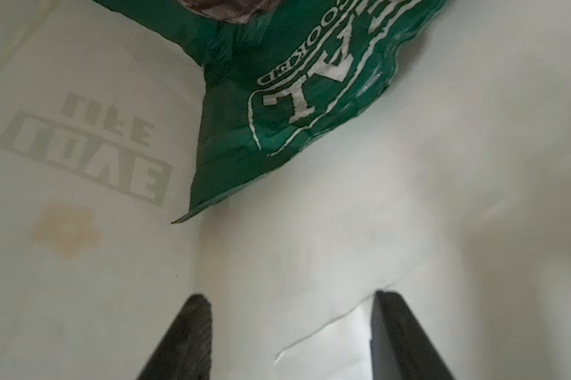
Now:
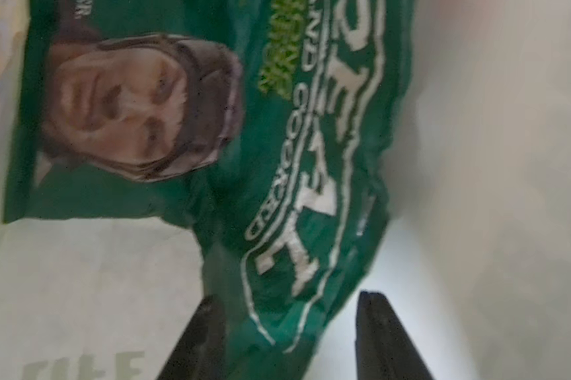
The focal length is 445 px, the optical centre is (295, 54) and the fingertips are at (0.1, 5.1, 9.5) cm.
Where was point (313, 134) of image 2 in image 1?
[344, 26]
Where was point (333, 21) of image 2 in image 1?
out of view
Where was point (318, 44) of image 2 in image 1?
out of view
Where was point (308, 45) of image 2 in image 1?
out of view
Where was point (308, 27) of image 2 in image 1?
out of view
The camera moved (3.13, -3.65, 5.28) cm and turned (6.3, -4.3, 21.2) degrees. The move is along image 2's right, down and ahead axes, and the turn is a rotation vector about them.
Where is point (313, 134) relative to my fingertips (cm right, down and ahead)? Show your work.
Same point in image 1: (344, 26)
Lens distortion: small, but non-square pixels can throw off triangulation
Estimated depth ≈ 15.2 cm
Right of the camera ≈ 0.6 cm
Down from the camera ≈ 2.5 cm
From the fingertips = (right, down, depth) - fingertips = (0.6, 2.5, 15.2) - (0.1, 5.1, 9.5) = (0.5, -2.6, 5.7) cm
Would closing now pinch that exact spot? no
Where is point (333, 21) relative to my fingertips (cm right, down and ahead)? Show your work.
Same point in image 1: out of view, so can't triangulate
Estimated depth ≈ 15.0 cm
Right of the camera = (x - centre x) * depth / focal length = (333 - 295) * 15.0 / 445 = 1.3 cm
Down from the camera = (y - centre y) * depth / focal length = (21 - 54) * 15.0 / 445 = -1.1 cm
From the fingertips = (right, down, depth) - fingertips = (1.3, -1.1, 15.0) - (0.1, 5.1, 9.5) = (1.2, -6.2, 5.5) cm
Would closing now pinch that exact spot? no
